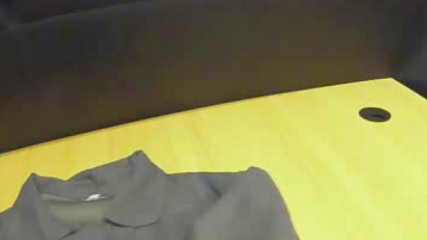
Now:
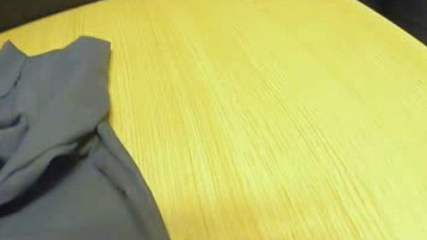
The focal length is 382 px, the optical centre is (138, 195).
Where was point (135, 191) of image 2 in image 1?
out of view
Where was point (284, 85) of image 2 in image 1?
out of view
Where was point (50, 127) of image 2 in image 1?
out of view
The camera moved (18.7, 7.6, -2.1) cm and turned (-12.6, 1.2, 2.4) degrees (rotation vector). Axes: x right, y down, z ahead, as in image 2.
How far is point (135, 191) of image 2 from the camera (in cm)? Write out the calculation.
In image 1: out of view, so can't triangulate
Depth by eye ≈ 27.9 cm
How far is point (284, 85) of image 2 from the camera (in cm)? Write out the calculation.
In image 1: out of view, so can't triangulate
Depth by eye ≈ 33.4 cm
